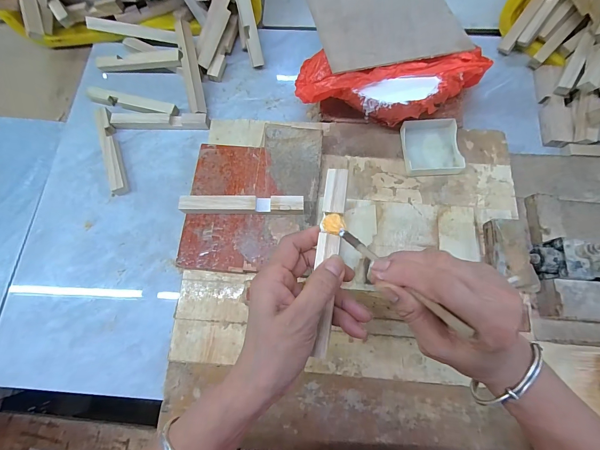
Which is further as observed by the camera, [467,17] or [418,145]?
[467,17]

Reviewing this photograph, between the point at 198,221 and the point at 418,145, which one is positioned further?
the point at 418,145

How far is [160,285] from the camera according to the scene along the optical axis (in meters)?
0.41

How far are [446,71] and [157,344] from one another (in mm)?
505

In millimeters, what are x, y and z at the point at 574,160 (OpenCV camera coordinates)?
(393, -92, 429)

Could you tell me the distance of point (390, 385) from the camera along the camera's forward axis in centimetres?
35.0

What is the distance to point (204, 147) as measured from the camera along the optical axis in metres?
0.40

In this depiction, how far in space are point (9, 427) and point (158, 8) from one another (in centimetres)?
84.6

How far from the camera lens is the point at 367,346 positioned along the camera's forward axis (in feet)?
1.12

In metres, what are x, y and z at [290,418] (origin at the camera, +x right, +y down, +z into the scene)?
(-0.011, 0.222, 0.344)

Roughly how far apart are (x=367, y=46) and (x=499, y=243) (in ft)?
0.93

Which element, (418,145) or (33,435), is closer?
(418,145)

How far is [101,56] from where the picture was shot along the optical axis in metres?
0.51

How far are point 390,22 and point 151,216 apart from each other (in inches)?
16.64

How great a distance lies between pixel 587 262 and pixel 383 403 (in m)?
0.27

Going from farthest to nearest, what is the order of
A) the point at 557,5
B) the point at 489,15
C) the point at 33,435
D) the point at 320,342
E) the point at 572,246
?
the point at 33,435
the point at 489,15
the point at 557,5
the point at 572,246
the point at 320,342

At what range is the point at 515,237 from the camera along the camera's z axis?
344 mm

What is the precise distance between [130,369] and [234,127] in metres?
0.35

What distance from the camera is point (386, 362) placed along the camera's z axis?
1.102 ft

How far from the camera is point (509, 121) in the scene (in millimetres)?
466

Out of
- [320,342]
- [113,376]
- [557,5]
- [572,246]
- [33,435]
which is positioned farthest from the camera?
[33,435]

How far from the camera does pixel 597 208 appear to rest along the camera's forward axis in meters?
0.39

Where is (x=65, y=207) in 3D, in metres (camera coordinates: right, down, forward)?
(-0.351, -0.027, 0.448)
